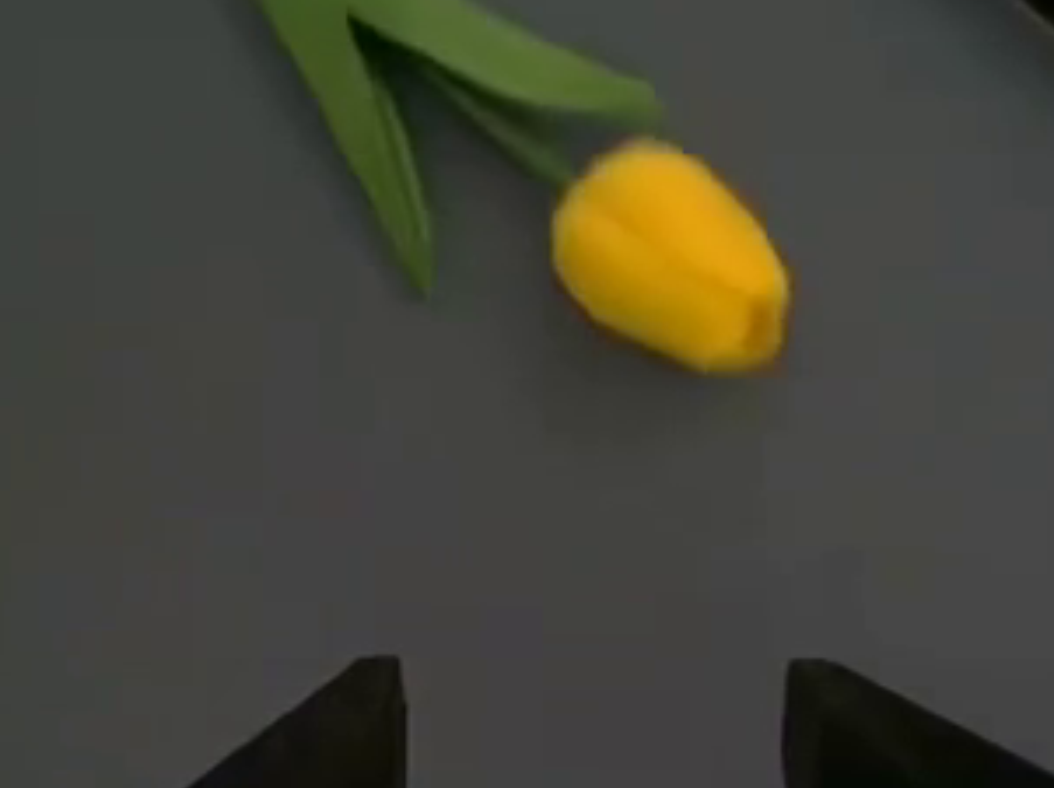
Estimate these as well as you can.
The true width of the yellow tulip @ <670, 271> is 3.0 cm.
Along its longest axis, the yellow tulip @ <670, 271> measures 4.6 cm.
